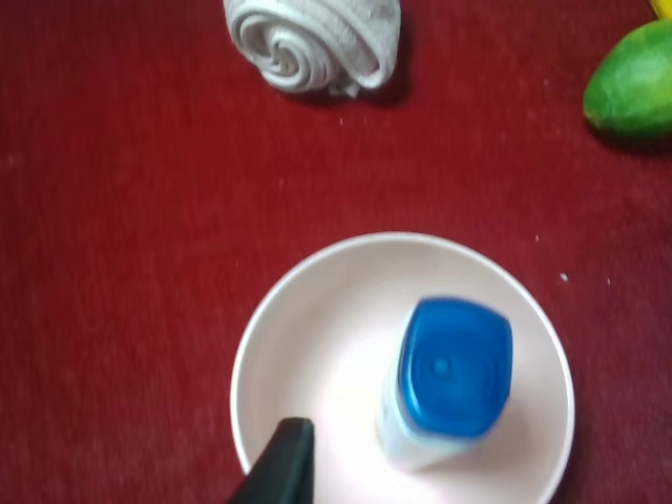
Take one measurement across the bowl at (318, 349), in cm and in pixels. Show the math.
Real span ≈ 14.0 cm
Edge pixels: (233, 368), (568, 368)
Apparent span = 568 − 233 = 335 px
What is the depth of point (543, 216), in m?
0.362
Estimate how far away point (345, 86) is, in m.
0.374
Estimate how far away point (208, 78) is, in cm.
38.4
